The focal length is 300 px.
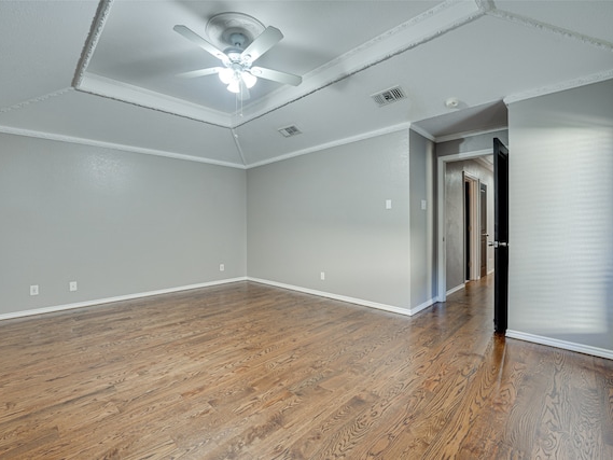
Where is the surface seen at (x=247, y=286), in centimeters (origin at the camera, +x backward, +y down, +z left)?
(-541, 100, 107)

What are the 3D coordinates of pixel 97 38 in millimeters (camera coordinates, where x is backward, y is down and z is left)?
(-2315, -1497, 1634)

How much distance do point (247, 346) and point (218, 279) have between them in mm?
2961

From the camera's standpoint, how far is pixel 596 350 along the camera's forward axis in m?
2.59

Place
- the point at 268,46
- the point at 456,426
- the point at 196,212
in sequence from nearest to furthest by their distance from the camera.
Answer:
the point at 456,426
the point at 268,46
the point at 196,212

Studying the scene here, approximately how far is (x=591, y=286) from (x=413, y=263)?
158cm

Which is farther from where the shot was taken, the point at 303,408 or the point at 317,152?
the point at 317,152

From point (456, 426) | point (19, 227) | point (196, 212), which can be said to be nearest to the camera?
point (456, 426)

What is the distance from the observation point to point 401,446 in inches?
60.4

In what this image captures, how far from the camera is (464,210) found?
215 inches

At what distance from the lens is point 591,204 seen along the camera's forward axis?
8.55 ft

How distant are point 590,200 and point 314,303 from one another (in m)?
3.06

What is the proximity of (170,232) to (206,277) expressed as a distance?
1014 mm

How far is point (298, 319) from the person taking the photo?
354 centimetres

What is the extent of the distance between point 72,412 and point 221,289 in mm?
3364

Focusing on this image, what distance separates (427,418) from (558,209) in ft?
7.23

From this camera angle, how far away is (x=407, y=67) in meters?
2.89

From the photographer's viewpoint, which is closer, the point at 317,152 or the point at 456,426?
the point at 456,426

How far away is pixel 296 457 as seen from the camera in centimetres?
144

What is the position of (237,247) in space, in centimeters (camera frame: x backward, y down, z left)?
(-584, 33, 134)

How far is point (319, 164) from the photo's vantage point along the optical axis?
15.4ft

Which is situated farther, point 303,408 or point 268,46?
point 268,46

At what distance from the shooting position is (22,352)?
2.55 m
